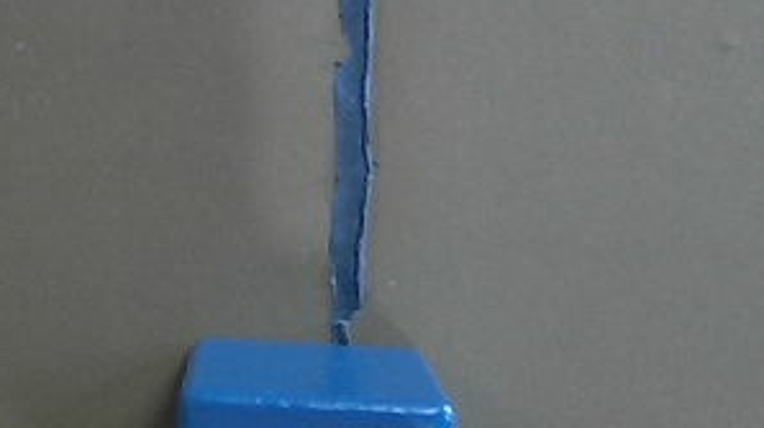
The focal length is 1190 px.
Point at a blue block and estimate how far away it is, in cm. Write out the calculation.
Position in the image: (285, 395)
Opposite edges: (182, 387), (453, 408)
Apparent span = √((453 − 182)² + (408 − 387)²) = 272 px
Actual span ≈ 4.9 cm
Depth = focal length × actual span / apparent span = 1190 × 4.9 / 272 = 21.4 cm
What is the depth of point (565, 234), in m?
0.261
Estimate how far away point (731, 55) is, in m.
0.259
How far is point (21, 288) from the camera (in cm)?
26.6
